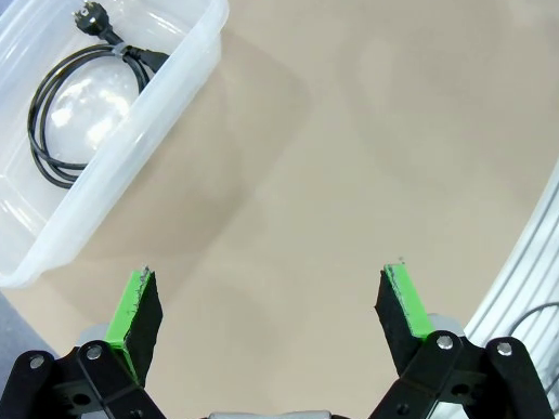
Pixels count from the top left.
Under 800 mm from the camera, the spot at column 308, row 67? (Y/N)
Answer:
Y
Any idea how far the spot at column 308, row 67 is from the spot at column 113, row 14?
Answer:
238 mm
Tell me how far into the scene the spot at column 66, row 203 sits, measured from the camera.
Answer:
273 mm
